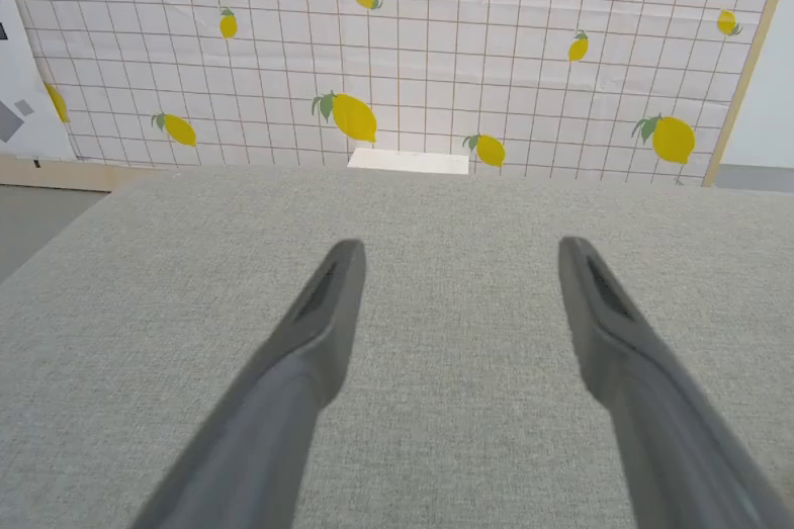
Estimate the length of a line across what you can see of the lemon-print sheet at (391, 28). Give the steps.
True span ≈ 121.6 cm
Endpoints: (27, 28), (758, 28)
Span in the image = 758 − 27 = 731 px
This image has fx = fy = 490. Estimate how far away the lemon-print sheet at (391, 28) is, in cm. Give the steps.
Distance = focal length × true span ÷ span in the image = 490 × 121.6 ÷ 731 = 81.5 cm
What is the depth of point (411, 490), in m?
0.185
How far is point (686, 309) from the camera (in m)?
0.269
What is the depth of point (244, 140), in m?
0.921
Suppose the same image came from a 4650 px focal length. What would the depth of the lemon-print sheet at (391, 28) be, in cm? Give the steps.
Distance = focal length × true span ÷ span in the image = 4650 × 121.6 ÷ 731 = 773.5 cm
